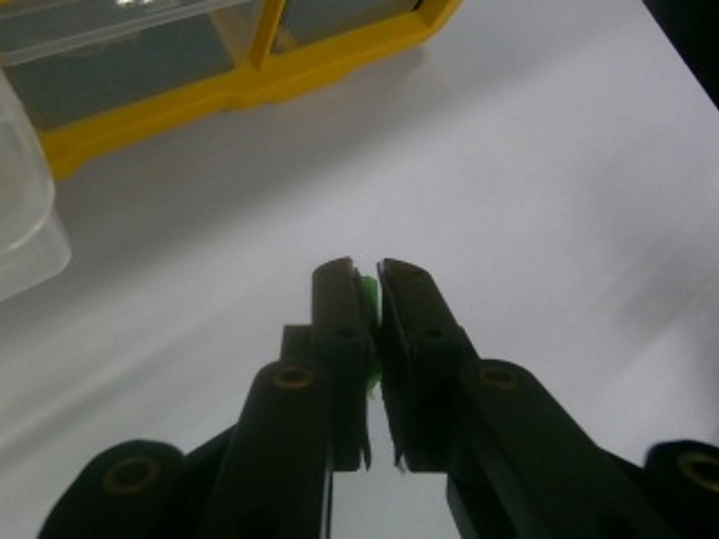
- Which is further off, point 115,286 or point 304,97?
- Between point 115,286 and point 304,97, the one lying at greater depth is point 304,97.
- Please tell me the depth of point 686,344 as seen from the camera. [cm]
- The depth of point 686,344 is 36.3 centimetres.
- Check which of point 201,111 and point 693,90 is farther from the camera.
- Checking point 201,111 against point 693,90, the farther from the camera turns out to be point 693,90.
